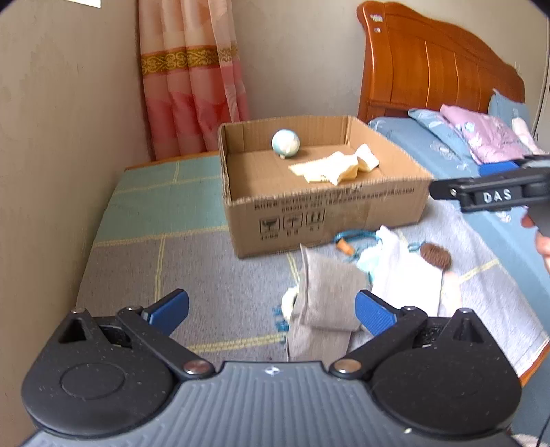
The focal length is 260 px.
Give me the range from the camera to the spot at pixel (305, 274). Reply in plain English.

It's about 194 mm away.

What's the depth of the spot at pixel (345, 190) in this frame? Reply in plain English.

Somewhere near 245 mm.

Could you work out the distance between the spot at pixel (236, 152) and the spot at pixel (485, 299)? Reply in plain English.

They're about 446 mm apart.

Distance of the spot at pixel (436, 273) relative to the spot at pixel (164, 221)? Reply in plain English.

They're about 348 mm apart.

am i right that the spot at pixel (470, 118) is further from camera than the spot at pixel (485, 299)

yes

The spot at pixel (236, 152) is how far from the camera? Reply in plain English.

Maybe 439 mm.

200 mm: is the spot at pixel (164, 221) farther than that from the camera?

yes

How far do you reckon the spot at pixel (345, 190) is from the spot at pixel (470, 118)? Reply in plain English.

Looks like 1028 mm.

